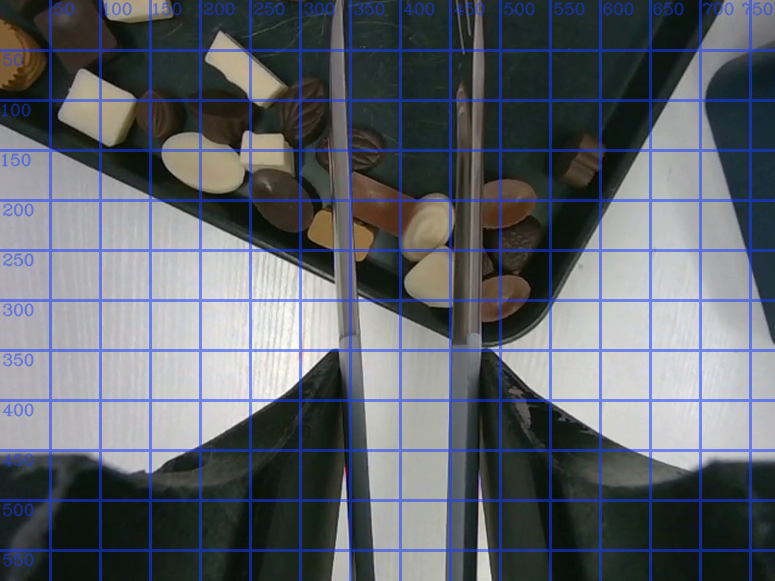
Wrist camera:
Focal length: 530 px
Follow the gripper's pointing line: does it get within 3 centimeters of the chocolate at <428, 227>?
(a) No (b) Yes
a
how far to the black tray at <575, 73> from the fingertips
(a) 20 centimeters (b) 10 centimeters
a
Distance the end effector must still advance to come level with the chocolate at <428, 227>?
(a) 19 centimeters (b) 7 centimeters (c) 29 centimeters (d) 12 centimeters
d
